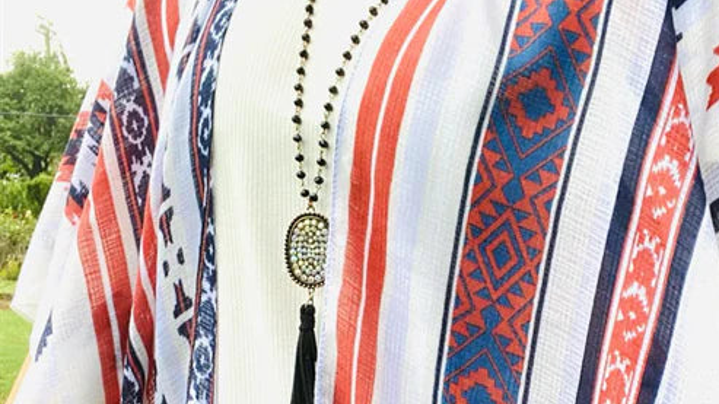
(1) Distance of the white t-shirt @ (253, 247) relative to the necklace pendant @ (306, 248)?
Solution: approx 4 cm
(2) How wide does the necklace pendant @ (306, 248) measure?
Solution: Something like 3 cm.
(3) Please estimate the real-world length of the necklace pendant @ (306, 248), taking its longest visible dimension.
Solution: Maybe 5 cm.
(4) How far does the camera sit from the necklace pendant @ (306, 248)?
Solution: Maybe 132 cm.
